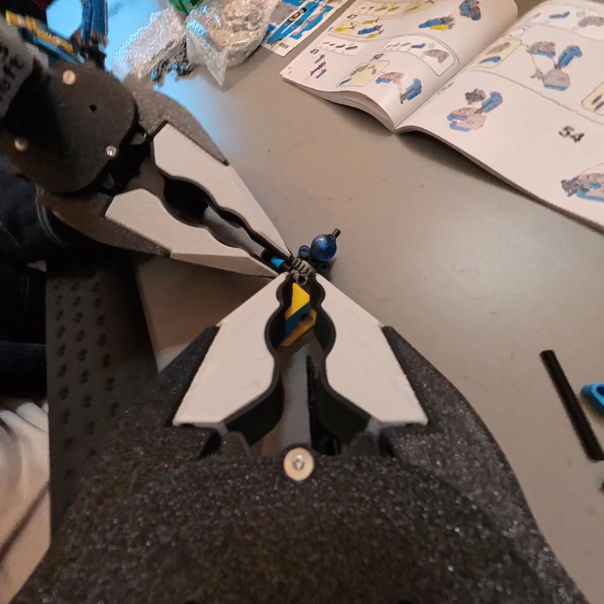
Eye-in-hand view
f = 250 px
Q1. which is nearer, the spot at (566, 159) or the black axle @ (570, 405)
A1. the black axle @ (570, 405)

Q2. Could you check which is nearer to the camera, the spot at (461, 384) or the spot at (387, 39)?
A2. the spot at (461, 384)

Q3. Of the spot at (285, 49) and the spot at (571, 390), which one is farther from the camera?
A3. the spot at (285, 49)

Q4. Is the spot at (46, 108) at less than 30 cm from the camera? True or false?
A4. true

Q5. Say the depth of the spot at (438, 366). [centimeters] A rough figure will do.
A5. ~14 cm

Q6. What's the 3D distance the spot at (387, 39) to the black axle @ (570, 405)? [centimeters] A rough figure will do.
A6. ~31 cm

